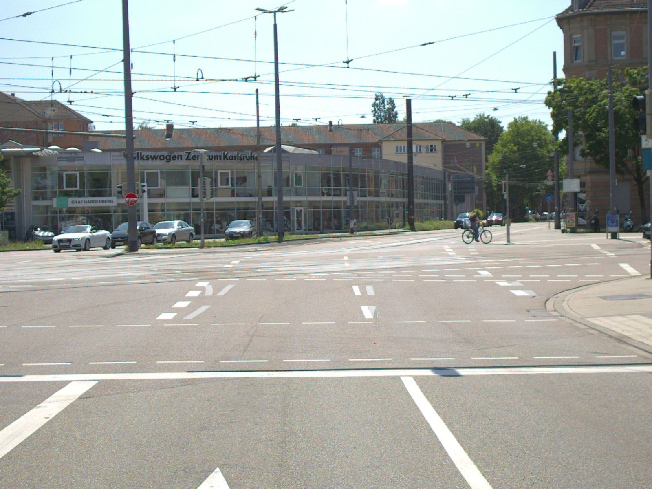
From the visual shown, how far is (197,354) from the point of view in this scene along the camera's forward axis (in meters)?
16.1

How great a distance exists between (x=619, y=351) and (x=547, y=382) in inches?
139

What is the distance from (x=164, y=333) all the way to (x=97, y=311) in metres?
4.87

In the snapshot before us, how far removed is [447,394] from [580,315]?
35.7 ft

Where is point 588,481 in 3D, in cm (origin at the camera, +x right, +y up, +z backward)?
(158, -141, -839)

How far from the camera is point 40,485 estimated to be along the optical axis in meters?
8.20

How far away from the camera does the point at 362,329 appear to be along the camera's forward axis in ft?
66.0

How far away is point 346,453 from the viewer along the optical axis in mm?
9421

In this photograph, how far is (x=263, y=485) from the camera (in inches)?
322

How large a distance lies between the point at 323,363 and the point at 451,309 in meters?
9.55

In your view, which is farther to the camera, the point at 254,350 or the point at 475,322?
the point at 475,322

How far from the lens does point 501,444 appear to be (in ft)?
31.7

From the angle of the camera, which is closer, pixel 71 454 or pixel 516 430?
pixel 71 454

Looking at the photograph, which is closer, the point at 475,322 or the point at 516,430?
the point at 516,430

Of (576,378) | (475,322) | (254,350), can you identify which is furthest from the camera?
(475,322)

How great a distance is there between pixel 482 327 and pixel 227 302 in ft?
23.1

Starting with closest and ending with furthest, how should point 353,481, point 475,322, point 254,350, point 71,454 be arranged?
point 353,481 → point 71,454 → point 254,350 → point 475,322

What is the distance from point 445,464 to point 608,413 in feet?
9.15

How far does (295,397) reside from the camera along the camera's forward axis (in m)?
12.4

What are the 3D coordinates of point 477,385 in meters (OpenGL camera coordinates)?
(1.43, -1.33, -13.23)

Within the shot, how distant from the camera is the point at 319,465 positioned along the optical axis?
889cm

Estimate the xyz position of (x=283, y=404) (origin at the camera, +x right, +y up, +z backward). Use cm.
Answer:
(-36, -134, -1178)

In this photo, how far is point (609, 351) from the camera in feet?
54.9
